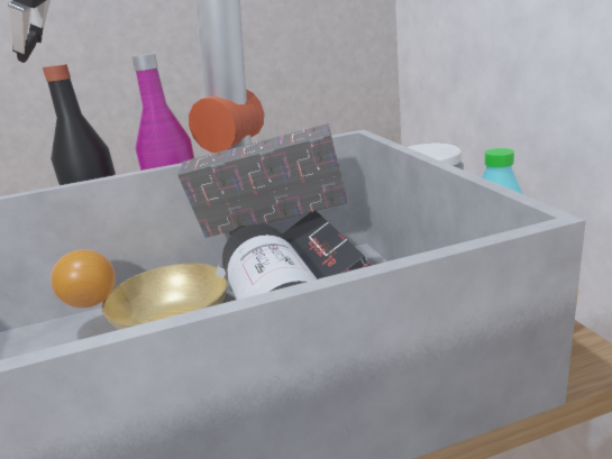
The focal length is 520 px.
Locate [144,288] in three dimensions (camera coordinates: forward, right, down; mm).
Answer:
(666, -205, 76)

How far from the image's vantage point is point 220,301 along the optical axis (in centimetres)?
59.5

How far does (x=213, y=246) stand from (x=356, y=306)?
40.2cm

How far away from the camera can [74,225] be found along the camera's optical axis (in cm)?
64.7

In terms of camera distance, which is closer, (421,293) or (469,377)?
(421,293)

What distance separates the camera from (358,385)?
366 millimetres

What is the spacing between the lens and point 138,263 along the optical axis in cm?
68.8

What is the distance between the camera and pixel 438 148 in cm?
67.8

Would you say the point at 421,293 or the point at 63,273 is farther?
the point at 63,273

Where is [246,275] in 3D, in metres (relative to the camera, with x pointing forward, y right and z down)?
(0.483, -0.055, 0.043)

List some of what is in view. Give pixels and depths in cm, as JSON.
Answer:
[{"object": "bowl", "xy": [164, 294], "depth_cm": 67.2}, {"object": "box", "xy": [264, 181], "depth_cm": 60.1}]

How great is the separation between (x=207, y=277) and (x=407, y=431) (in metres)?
0.351

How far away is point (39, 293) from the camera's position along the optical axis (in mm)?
661

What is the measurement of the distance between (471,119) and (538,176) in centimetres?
18.2

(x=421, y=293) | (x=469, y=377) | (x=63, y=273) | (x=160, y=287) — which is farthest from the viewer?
(x=160, y=287)

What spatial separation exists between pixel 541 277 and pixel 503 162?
0.199 metres

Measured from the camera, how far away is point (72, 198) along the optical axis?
2.085 feet

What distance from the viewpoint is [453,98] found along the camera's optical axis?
948 mm
